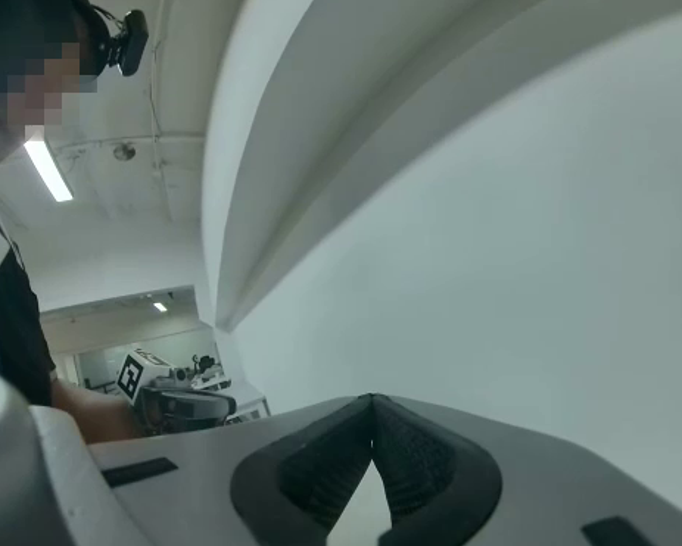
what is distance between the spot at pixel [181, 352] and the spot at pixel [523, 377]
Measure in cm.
Estimated: 1006.2cm.
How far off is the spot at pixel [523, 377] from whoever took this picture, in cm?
The depth is 19.7cm.
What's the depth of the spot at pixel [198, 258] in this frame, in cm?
Roughly 332.5cm from the viewpoint.
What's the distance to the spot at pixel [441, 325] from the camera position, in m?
Around 0.301m.
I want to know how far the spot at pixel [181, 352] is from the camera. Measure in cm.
Looks like 744.9cm.
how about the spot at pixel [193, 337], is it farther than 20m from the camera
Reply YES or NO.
NO
